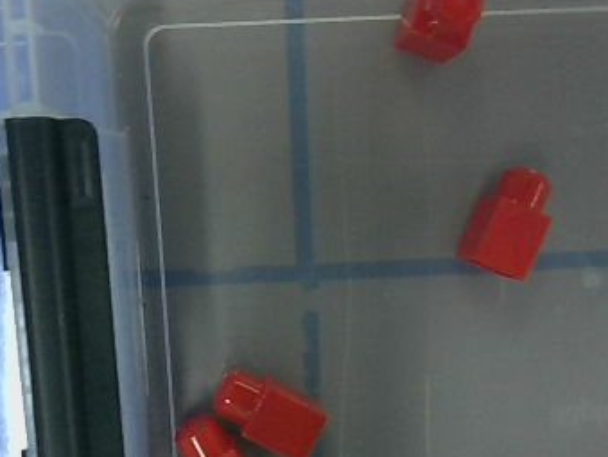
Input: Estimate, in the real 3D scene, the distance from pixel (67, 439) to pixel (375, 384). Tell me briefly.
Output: About 22.5 centimeters, straight-line.
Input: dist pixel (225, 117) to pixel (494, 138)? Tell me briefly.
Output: They're about 14.9 centimeters apart.
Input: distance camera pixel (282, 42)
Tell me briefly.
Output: 45.9 centimeters from the camera.
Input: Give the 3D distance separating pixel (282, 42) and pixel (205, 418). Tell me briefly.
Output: I'd say 20.8 centimeters.
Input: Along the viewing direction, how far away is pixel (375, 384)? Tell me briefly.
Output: Pixel (375, 384) sits about 47.2 centimeters away.
